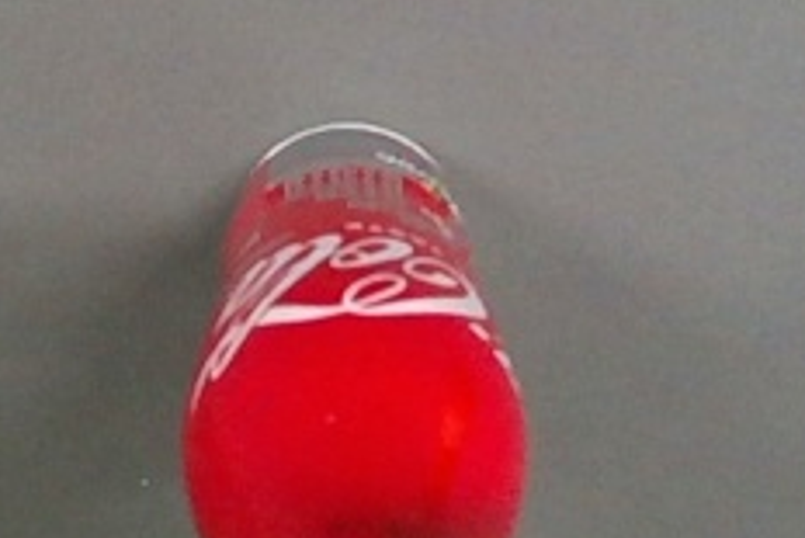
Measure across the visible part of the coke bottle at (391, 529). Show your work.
Actual span ≈ 4.4 cm
Opposite edges: (196, 529), (515, 529)
Span in pixels = 515 - 196 = 319 px
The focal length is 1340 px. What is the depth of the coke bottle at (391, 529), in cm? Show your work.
Depth = focal length × actual span / span in pixels = 1340 × 4.4 / 319 = 18.5 cm
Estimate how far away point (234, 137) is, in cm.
29.9
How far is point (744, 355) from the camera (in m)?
0.313
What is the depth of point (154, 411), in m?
0.313
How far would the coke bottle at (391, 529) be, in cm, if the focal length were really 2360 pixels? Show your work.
Depth = focal length × actual span / span in pixels = 2360 × 4.4 / 319 = 32.6 cm
